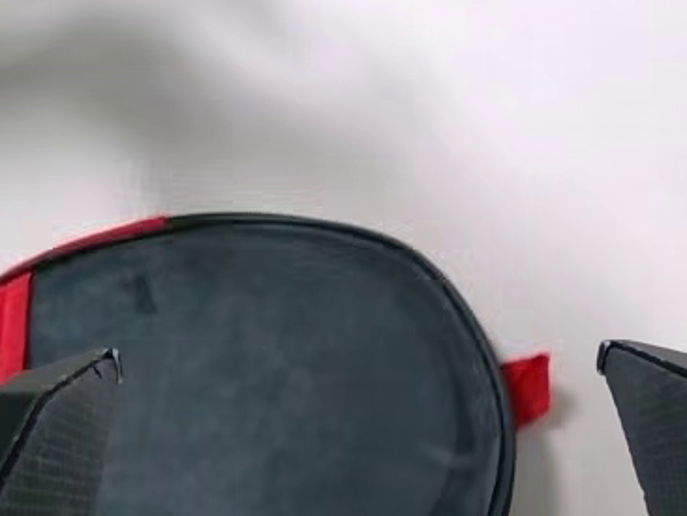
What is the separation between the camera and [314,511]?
0.699ft

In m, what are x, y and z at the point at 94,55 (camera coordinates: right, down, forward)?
(-0.123, -0.100, 0.365)

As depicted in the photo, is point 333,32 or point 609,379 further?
point 333,32

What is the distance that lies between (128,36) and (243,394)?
0.225m

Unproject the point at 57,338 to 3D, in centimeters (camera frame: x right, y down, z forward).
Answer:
(-9.7, 2.7, 24.4)

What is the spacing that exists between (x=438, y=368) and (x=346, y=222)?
0.084 meters

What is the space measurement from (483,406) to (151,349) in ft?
0.361

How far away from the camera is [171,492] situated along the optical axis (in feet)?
0.700

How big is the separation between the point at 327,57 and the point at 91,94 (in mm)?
118

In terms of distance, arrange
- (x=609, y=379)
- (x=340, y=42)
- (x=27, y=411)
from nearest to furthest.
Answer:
(x=27, y=411) < (x=609, y=379) < (x=340, y=42)

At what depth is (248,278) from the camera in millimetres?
268

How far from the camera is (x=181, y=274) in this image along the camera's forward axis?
0.266m

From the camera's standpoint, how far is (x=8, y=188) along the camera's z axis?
30.2 centimetres

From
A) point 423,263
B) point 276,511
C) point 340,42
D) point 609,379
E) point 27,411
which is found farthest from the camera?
point 340,42

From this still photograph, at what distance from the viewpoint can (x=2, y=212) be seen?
0.293 meters

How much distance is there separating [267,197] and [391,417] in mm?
117

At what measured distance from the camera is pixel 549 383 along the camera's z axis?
25.6 cm

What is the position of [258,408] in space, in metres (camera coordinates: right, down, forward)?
(-0.027, 0.048, 0.234)

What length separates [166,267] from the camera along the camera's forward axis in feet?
0.878

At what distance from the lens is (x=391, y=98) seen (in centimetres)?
36.0

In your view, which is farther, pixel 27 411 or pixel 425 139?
pixel 425 139

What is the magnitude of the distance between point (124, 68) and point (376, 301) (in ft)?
0.612

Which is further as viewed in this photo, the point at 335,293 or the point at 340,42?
the point at 340,42
